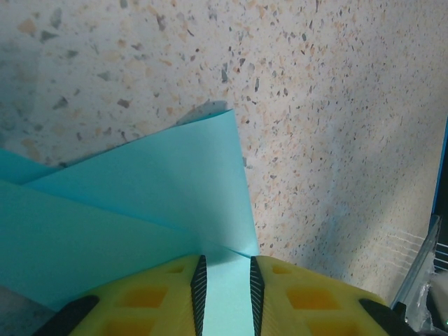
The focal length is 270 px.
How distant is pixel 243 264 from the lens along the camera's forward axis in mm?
112

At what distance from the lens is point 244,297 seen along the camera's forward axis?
11.7 cm

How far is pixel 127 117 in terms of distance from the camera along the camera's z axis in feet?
0.225

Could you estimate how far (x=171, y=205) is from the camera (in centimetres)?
8.2

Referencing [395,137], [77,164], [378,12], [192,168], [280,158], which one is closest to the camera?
[77,164]

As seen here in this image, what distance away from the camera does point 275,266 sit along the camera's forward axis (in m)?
0.080

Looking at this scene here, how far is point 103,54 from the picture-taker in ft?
0.203

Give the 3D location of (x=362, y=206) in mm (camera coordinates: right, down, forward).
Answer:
(102, 29, 201)

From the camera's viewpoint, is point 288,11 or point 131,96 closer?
point 131,96

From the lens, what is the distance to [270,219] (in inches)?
4.77

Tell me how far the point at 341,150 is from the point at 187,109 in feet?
0.366

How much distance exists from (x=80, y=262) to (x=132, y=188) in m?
0.022

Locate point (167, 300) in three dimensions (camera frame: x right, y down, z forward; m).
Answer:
(-0.013, 0.030, 0.062)

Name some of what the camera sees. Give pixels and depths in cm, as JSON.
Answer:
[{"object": "paper", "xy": [141, 196], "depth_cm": 7.5}]

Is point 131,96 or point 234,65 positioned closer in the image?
point 131,96

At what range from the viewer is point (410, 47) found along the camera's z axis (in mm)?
209

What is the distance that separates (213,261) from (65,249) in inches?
2.03

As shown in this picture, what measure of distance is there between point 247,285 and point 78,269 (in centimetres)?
7.3
